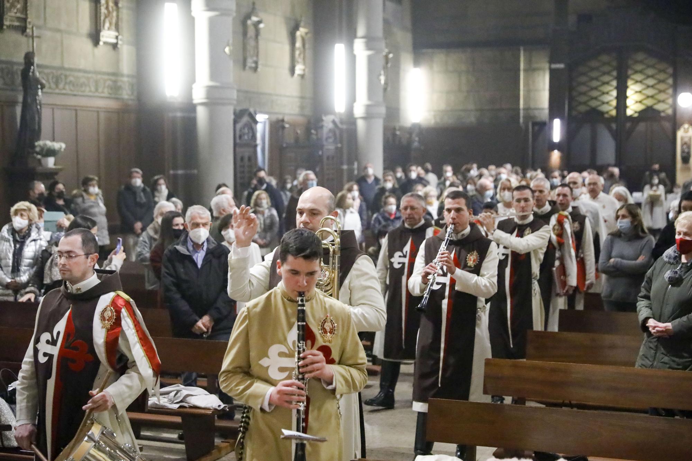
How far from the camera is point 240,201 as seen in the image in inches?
739

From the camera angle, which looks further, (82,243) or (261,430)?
(82,243)

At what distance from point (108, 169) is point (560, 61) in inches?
723

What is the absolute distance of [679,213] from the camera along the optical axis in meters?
8.90

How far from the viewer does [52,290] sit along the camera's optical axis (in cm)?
462

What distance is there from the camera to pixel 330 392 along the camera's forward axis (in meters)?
3.77

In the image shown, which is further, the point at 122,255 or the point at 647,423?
the point at 122,255

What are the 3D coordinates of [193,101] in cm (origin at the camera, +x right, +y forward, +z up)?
(-283, 1673, 239)

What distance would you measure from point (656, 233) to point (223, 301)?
12.6 meters

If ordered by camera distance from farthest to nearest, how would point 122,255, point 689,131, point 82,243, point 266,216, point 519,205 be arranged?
point 689,131, point 266,216, point 519,205, point 122,255, point 82,243

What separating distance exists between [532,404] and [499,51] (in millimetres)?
24319

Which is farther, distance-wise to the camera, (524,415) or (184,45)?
(184,45)

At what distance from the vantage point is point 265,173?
55.0ft

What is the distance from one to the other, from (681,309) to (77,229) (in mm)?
3693

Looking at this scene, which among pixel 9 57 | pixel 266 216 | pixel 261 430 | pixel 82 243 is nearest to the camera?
pixel 261 430

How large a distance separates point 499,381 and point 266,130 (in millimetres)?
16097

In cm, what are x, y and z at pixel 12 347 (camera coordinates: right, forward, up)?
(-229, 620, -80)

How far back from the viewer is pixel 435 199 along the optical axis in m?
14.4

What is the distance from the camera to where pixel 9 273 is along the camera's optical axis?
8.19 meters

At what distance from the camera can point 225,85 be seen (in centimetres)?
1634

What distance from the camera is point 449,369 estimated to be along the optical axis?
620cm

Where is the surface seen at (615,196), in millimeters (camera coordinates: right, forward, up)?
(3528, 11828, 448)

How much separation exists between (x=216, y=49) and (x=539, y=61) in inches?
685
